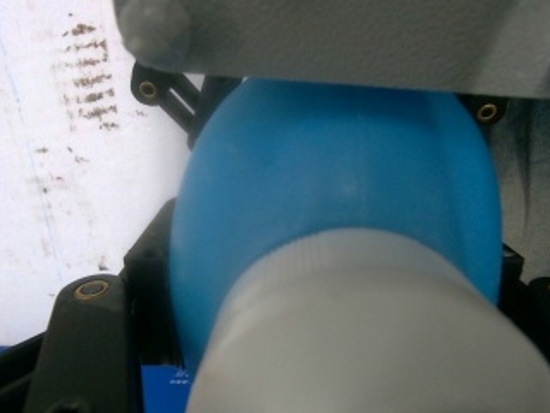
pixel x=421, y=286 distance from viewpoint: 60 mm
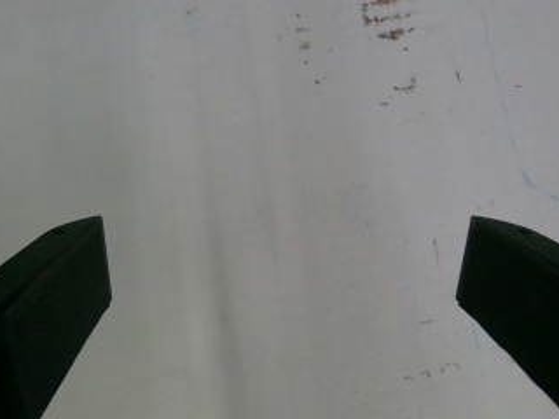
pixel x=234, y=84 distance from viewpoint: 212 mm
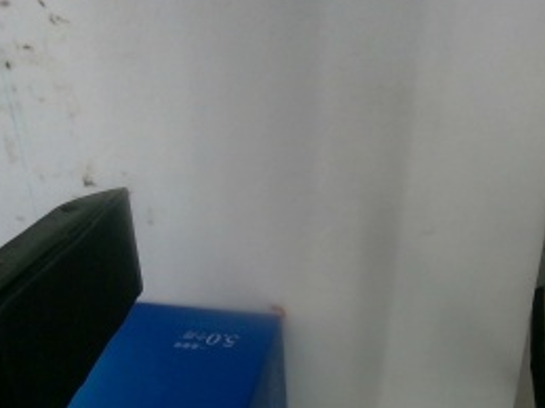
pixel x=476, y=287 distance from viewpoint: 244 mm
